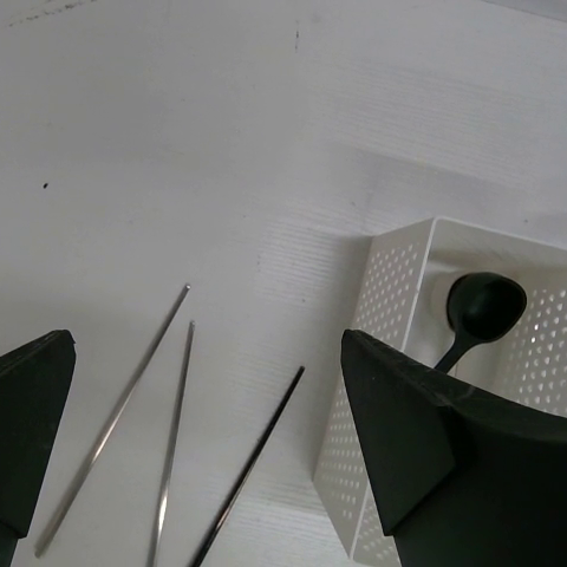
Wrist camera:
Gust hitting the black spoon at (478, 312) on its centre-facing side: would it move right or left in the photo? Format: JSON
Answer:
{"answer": "right"}
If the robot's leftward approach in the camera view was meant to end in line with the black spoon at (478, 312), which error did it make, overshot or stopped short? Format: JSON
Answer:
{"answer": "overshot"}
